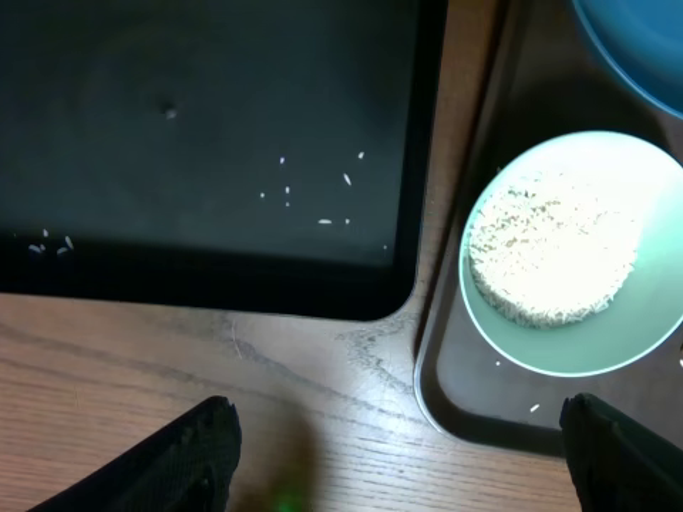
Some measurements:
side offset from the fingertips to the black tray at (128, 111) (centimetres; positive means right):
-13.8
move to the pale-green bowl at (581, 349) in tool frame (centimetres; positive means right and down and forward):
[9.9, 8.1, 12.9]
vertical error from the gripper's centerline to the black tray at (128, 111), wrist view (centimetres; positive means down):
-3.5
